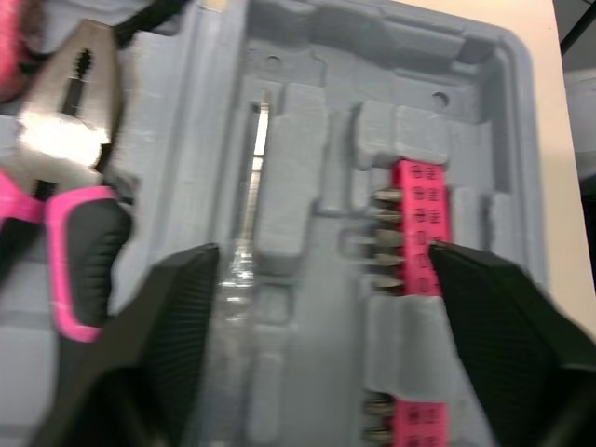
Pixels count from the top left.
(1) How far is point [187, 204] from me, looking through this camera?
Solution: 111 millimeters
(2) what depth is point [128, 51] at
Solution: 124 millimeters
(3) Of point [436, 49] and point [433, 397], which one is farther from the camera?
Solution: point [436, 49]
(4) What is the distance between the camera and point [331, 275]?
Solution: 116 millimeters
(5) Checking: how far is point [203, 42] from my camera right now?
Solution: 125 millimeters
